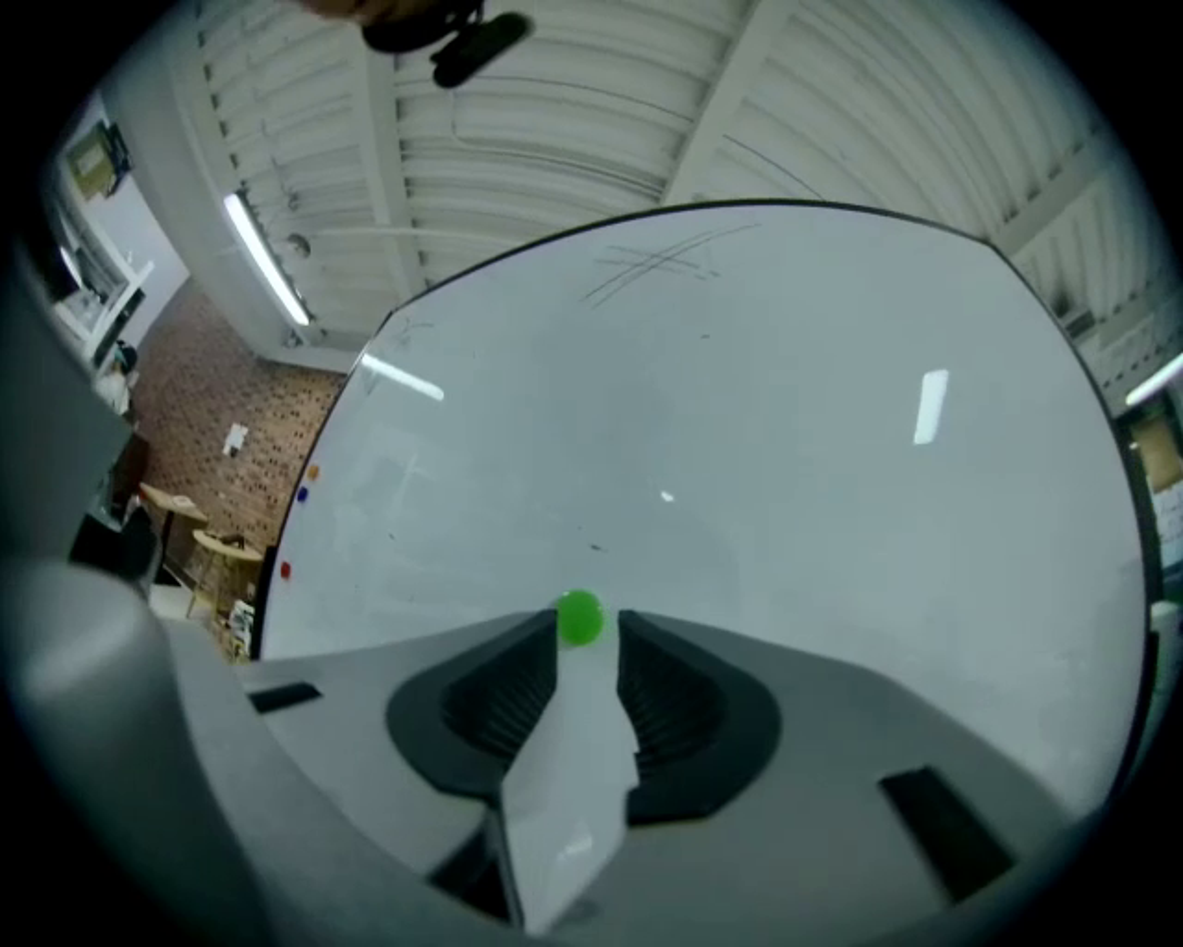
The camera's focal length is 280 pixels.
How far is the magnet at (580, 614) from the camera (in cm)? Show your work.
True size ≈ 3.0 cm
Opposite edges: (580, 590), (580, 646)
Apparent size = 646 - 590 = 56 px
Distance = focal length * true size / apparent size = 280 * 3.0 / 56 = 15.0 cm
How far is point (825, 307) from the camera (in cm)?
16.8
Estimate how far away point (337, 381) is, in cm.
209.9
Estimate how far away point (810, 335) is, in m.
0.17
